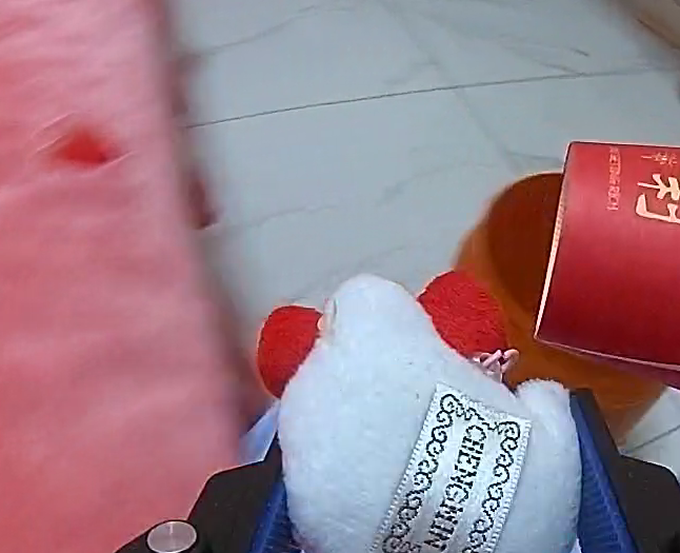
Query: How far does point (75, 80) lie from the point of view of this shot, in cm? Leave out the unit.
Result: 37.8
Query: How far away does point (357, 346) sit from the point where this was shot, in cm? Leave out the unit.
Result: 9.9
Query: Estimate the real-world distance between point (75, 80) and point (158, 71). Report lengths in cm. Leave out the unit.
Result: 8.5
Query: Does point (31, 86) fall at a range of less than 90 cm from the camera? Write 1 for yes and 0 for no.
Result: 1
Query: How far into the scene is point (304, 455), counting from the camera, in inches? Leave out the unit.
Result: 3.6
